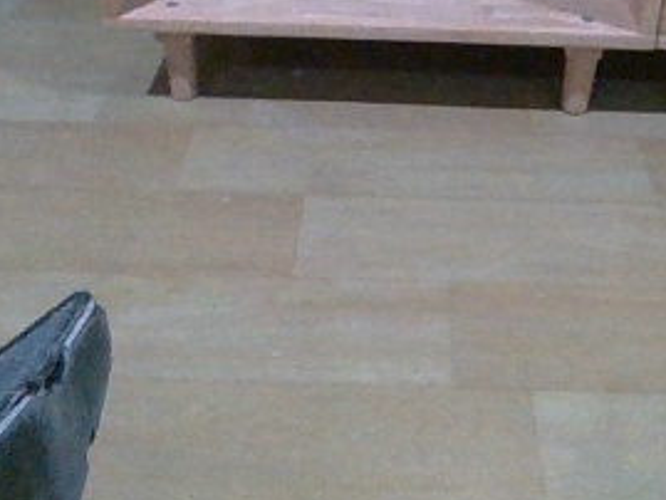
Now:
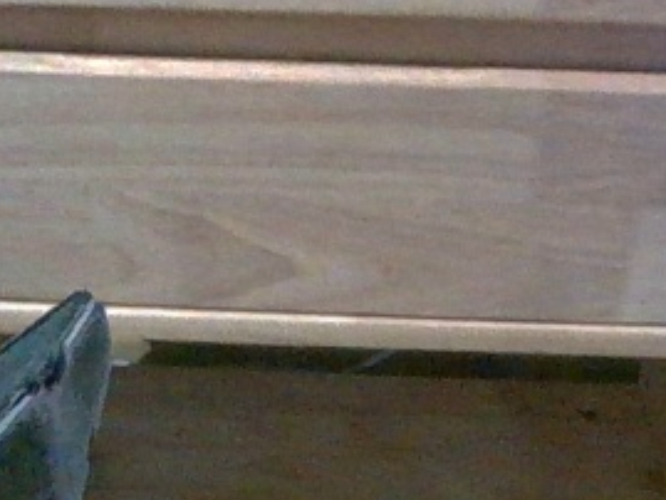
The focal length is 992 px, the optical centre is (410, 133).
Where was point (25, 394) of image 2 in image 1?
on the gripper
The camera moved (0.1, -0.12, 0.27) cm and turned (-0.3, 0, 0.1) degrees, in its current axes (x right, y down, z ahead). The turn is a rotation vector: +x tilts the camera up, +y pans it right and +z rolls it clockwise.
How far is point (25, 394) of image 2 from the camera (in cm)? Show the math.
Same point in image 1: it moves with the camera, so can't triangulate
Depth by eye ≈ 8.2 cm
